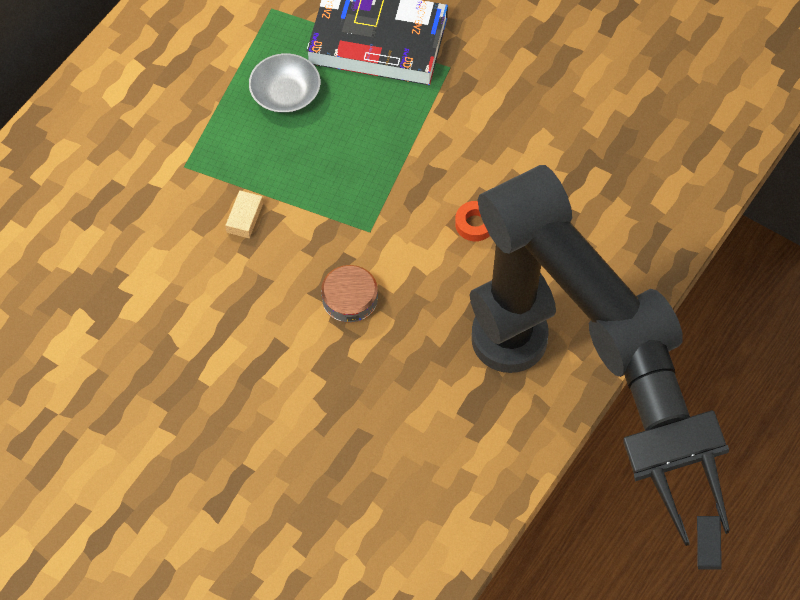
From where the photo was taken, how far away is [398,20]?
315.2 cm

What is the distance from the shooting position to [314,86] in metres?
3.112

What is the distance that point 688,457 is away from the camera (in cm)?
252.8

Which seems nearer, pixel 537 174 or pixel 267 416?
pixel 537 174

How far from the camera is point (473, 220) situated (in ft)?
9.870

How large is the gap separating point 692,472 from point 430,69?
1.112 metres

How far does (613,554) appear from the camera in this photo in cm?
370.1

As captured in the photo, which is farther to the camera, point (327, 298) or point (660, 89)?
point (660, 89)

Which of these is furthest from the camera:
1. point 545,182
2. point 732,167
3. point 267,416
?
point 732,167

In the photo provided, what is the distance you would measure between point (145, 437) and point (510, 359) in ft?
1.800

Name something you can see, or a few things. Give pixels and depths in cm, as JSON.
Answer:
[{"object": "box", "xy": [244, 214], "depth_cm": 299.0}, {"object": "book", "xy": [379, 37], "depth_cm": 313.6}]

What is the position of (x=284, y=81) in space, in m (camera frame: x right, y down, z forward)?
(-0.187, -0.354, 3.133)

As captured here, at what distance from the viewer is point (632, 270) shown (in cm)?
296.3

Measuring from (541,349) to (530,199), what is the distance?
0.399m

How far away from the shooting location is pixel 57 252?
2986mm

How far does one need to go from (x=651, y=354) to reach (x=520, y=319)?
0.871ft

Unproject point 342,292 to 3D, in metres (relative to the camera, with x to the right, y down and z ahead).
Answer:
(-0.087, -0.011, 2.908)

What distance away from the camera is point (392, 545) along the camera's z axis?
9.015ft
